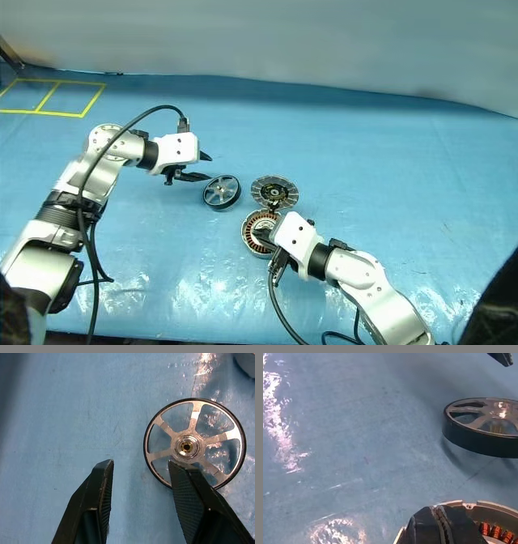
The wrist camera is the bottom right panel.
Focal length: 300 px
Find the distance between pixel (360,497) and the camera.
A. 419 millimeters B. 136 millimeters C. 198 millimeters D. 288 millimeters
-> C. 198 millimeters
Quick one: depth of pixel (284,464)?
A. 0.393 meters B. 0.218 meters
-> B. 0.218 meters
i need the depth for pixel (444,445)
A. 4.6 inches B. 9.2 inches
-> B. 9.2 inches
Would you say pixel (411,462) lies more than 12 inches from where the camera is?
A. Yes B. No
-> B. No
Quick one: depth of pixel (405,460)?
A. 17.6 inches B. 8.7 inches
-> B. 8.7 inches
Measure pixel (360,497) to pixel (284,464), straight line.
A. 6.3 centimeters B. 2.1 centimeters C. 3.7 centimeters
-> A. 6.3 centimeters
